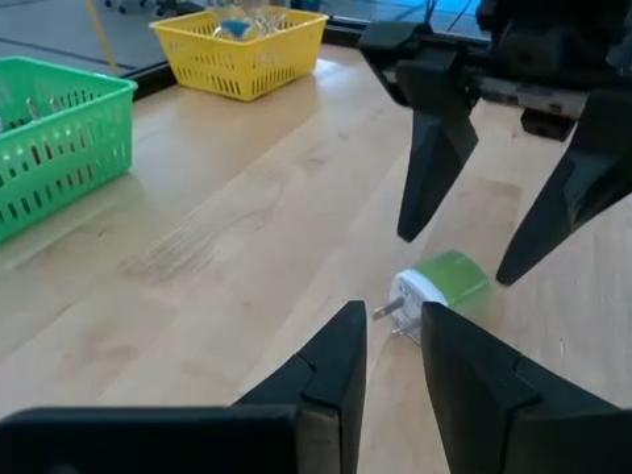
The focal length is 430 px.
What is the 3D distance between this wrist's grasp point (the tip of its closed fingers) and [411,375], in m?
0.078

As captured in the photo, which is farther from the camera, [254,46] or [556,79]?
[254,46]

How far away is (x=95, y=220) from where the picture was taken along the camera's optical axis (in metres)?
0.260

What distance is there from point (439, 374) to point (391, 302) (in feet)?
0.329

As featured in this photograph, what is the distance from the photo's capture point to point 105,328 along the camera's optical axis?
0.195m

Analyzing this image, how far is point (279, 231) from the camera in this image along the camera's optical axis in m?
0.252

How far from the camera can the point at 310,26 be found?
1.445ft

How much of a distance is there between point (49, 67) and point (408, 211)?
0.270 meters

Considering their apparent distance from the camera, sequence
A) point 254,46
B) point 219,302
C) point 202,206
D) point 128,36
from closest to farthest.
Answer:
point 219,302
point 202,206
point 254,46
point 128,36

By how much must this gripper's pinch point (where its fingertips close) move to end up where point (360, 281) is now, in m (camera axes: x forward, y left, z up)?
(0.110, -0.004, -0.002)

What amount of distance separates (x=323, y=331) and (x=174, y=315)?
0.436 ft

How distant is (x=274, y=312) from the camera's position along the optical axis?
20.1 centimetres

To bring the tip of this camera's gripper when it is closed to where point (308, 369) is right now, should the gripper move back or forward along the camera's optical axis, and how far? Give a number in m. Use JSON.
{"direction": "back", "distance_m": 0.039}

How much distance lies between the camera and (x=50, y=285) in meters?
0.216

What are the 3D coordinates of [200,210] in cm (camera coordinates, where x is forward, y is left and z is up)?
(26.8, 7.0, 1.6)

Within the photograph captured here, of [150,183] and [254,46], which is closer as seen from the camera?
[150,183]

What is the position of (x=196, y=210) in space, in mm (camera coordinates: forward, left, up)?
(268, 72, 16)

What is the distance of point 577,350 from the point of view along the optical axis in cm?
18.1

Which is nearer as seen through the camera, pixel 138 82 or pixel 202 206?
pixel 202 206

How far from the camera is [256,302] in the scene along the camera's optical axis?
0.207 metres

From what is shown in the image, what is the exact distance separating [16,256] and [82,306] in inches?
2.34

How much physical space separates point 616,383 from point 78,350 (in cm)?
22.7

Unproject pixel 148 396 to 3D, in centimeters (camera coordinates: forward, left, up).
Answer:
(16.8, 6.4, -6.1)

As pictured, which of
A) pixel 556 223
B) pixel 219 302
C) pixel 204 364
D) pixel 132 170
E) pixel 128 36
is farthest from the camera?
pixel 128 36

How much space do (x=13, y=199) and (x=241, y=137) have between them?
163mm

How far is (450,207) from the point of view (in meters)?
0.273

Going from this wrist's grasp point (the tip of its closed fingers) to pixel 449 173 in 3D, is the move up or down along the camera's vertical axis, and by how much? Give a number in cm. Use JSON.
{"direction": "up", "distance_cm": 5.1}
